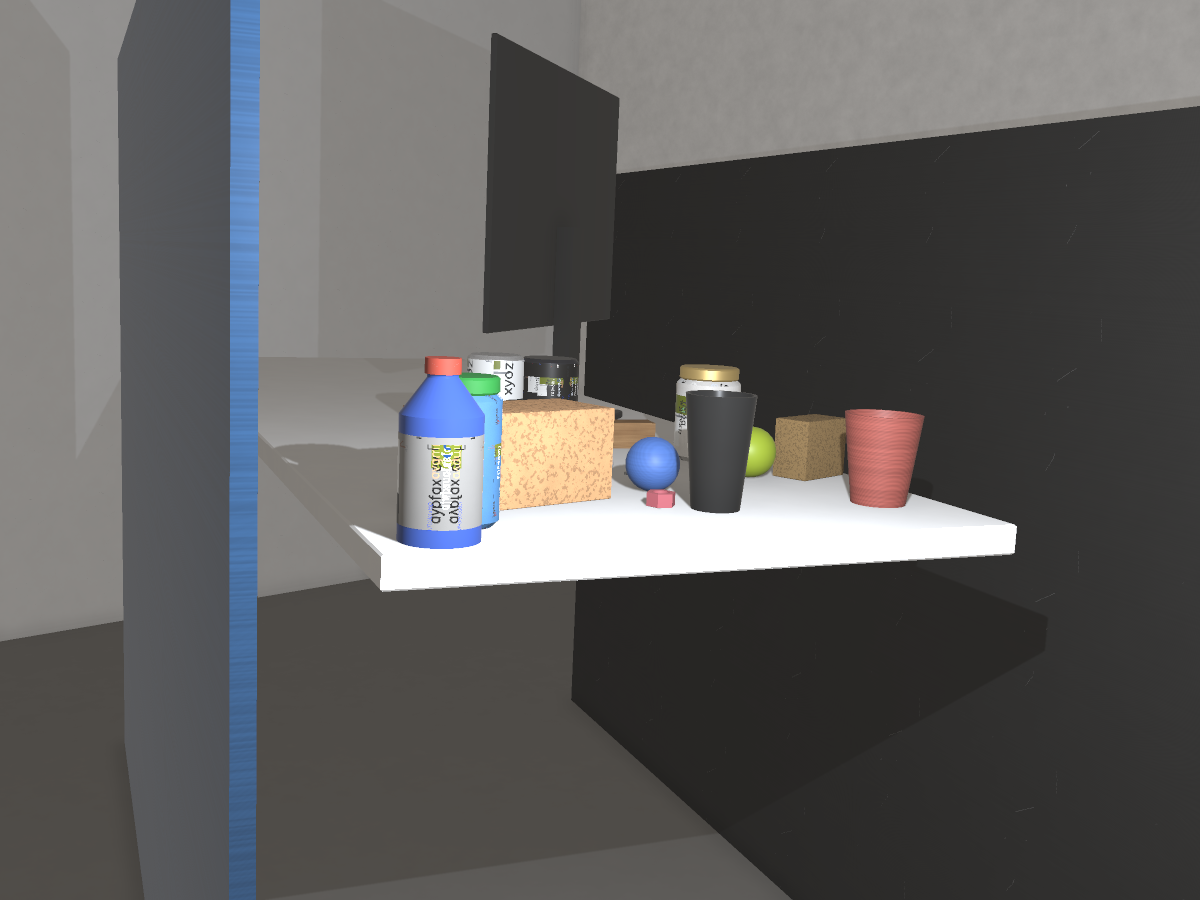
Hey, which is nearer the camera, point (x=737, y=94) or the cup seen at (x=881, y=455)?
cup seen at (x=881, y=455)
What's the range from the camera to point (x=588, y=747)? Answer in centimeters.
288
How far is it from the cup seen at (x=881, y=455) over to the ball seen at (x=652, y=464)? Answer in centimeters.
23
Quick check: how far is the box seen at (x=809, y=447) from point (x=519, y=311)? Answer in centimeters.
47
